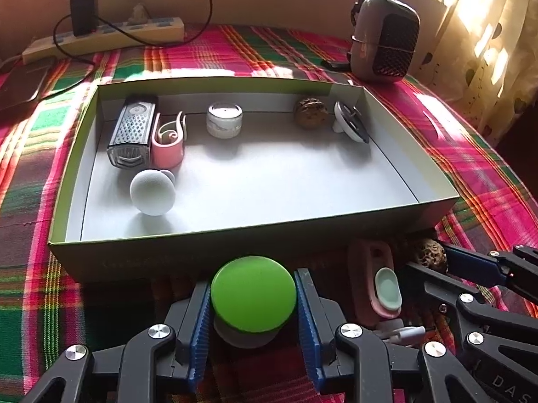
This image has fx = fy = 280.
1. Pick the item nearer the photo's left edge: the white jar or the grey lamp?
the grey lamp
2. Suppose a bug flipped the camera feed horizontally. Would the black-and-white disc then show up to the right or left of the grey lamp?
left
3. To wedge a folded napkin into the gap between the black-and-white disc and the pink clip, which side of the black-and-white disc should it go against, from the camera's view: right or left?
left
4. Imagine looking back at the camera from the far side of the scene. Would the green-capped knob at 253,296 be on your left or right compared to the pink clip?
left
